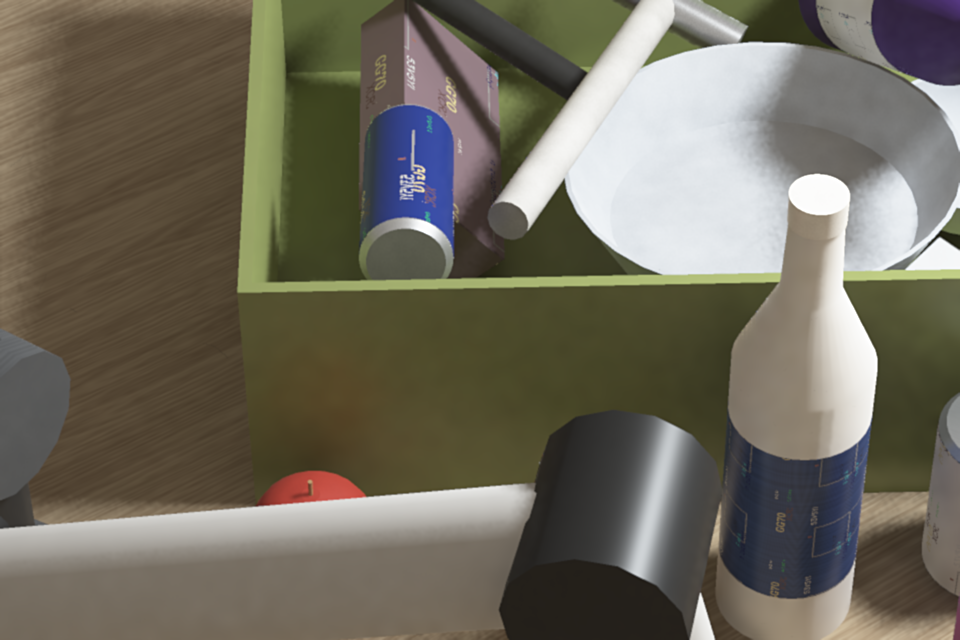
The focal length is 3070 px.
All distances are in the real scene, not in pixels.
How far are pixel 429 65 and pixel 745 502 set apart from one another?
0.44 metres

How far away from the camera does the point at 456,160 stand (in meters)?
1.91

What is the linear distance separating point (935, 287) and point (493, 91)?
1.405 ft

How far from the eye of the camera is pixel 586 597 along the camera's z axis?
1.14 meters

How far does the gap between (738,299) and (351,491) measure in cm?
24.0

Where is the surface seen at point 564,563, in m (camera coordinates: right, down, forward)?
(0.031, 0.090, 1.130)

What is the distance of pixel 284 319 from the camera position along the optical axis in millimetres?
1678

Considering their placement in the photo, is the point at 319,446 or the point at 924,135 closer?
the point at 319,446

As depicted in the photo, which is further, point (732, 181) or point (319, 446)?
point (732, 181)

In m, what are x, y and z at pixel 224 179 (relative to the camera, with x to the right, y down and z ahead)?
(-0.166, -0.091, 1.989)

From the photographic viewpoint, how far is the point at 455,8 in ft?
6.34

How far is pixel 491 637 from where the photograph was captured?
1.71m

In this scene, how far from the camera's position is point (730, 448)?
1631mm

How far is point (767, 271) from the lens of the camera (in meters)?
1.82

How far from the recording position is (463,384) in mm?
1716

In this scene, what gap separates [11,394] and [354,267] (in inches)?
16.03

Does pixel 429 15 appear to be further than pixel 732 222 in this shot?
Yes

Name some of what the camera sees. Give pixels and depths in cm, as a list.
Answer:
- can (407, 196): 172.8 cm
- bottle (797, 436): 158.6 cm
